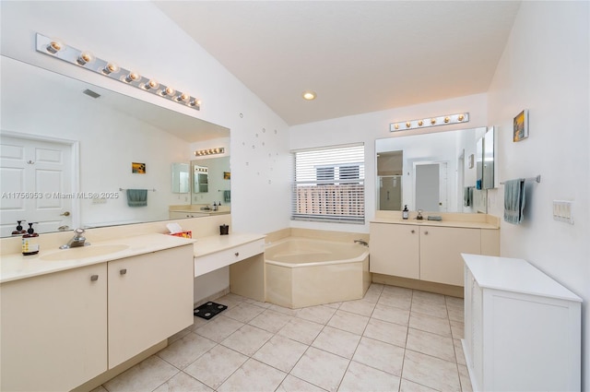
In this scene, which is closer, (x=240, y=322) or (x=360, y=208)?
(x=240, y=322)

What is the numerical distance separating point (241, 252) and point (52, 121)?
1.66m

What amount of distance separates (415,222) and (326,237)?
132 centimetres

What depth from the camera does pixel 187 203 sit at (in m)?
2.36

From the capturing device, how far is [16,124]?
1.36 meters

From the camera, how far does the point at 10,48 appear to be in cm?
135

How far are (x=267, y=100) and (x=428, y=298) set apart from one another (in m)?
3.21

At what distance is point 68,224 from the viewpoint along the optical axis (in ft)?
5.14

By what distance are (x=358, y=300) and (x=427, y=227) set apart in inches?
45.4

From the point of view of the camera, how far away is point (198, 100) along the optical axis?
239 centimetres

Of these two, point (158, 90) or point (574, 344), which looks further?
point (158, 90)

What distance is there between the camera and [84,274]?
47.8 inches

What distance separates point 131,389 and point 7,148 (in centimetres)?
160

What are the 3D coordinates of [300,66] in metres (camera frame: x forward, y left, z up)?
(2.54, -0.07, 1.41)

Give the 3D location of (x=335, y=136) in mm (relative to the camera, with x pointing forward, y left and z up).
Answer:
(3607, -624, 932)

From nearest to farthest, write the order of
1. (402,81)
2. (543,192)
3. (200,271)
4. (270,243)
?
(543,192), (200,271), (402,81), (270,243)

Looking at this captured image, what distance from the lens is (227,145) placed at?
2.71m

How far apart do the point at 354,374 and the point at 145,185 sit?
218cm

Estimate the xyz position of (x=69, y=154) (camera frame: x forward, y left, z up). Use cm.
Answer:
(157, 153, 28)

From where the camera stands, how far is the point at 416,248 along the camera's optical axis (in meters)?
2.73

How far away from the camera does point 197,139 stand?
96.0 inches

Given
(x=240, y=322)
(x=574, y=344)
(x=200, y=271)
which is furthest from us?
(x=240, y=322)

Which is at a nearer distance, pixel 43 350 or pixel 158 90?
pixel 43 350
